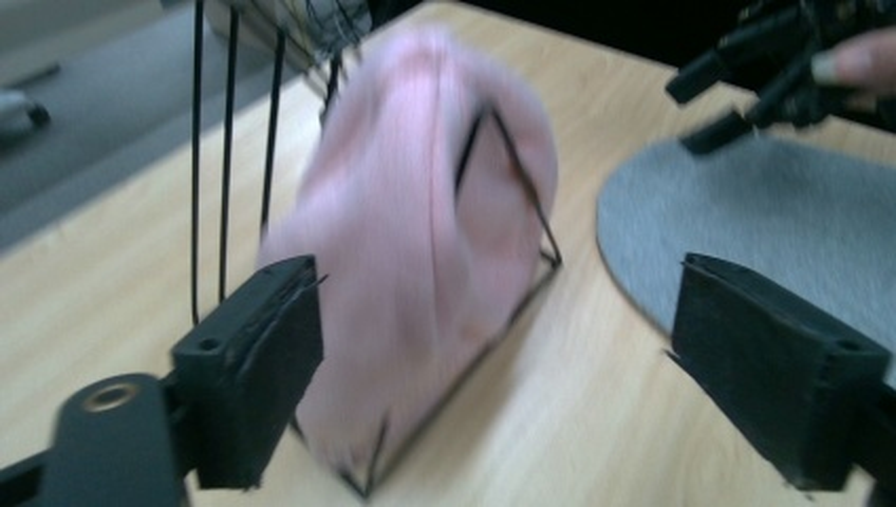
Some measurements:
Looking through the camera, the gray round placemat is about 13 inches away.
